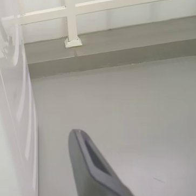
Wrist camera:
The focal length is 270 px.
**Question:** Estimate the camera's range to point <5, 143>.
**Answer:** About 35.7 cm

**Question:** Give the range difference of point <115, 39> relative to point <95, 186>.
**Answer:** About 120.7 cm

**Question:** What's the distance between point <167, 10> and point <40, 98>?
**Answer:** About 73.7 cm

